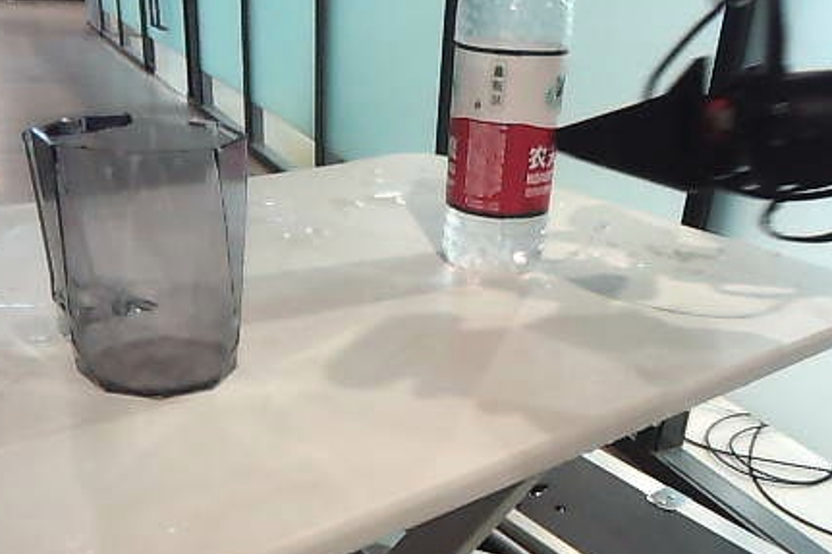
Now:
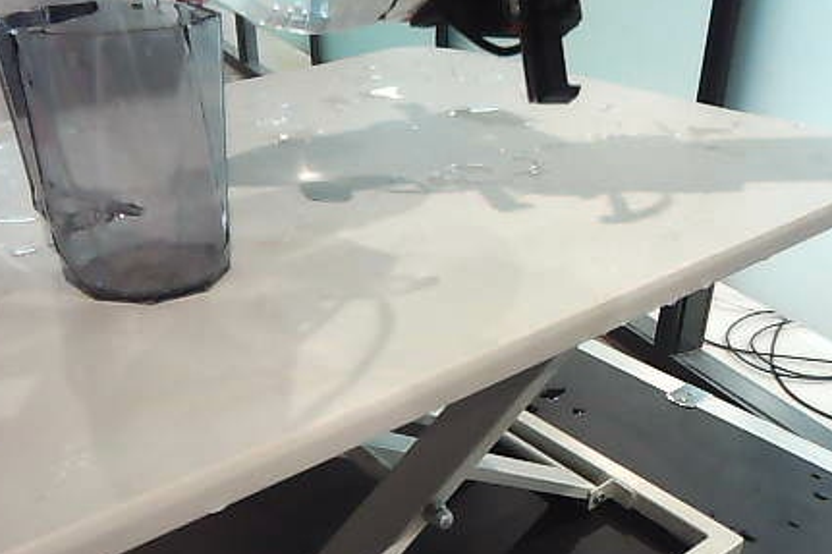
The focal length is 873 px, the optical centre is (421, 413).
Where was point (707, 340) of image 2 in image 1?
[687, 439]
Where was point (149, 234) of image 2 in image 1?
[162, 329]
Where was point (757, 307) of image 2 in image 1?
[736, 410]
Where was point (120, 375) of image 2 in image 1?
[126, 470]
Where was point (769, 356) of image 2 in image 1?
[747, 458]
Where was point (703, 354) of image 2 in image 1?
[683, 452]
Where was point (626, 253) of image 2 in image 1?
[615, 373]
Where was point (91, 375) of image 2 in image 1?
[98, 469]
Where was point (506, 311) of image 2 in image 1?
[500, 425]
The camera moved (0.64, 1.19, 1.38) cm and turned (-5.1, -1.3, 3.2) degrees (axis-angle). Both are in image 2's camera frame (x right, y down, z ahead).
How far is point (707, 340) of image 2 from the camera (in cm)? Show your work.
In image 1: (687, 439)
Lens distortion: small
Without the rotation = (687, 439) rotated by (5.1, 1.3, -3.2) degrees = (708, 346)
Disparity in y = 346 - 340 = 6 px, too small to triangulate
Estimated depth ≈ 186.1 cm
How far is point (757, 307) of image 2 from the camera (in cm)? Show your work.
In image 1: (736, 410)
Lens distortion: small
Without the rotation = (736, 410) rotated by (5.1, 1.3, -3.2) degrees = (757, 313)
Disparity in y = 313 - 307 = 6 px, too small to triangulate
Estimated depth ≈ 179.6 cm
